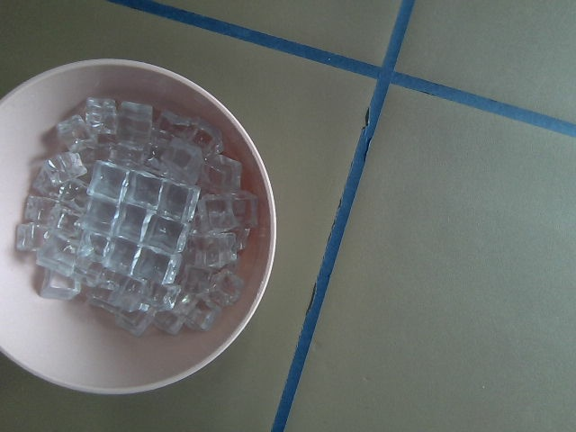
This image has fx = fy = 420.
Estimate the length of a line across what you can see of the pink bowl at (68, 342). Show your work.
Actual size ≈ 20.0 cm
Opposite edges: (137, 62), (137, 391)
Apparent size = 391 - 62 = 329 px
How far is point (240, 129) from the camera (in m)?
0.244
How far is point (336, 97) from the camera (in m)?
0.337
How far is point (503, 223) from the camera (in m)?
0.336
